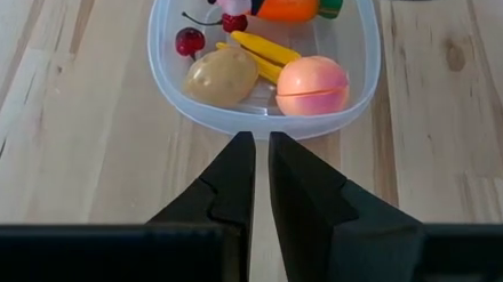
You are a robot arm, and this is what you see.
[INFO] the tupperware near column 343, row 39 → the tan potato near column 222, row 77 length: 13.3 cm
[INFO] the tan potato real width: 4.6 cm
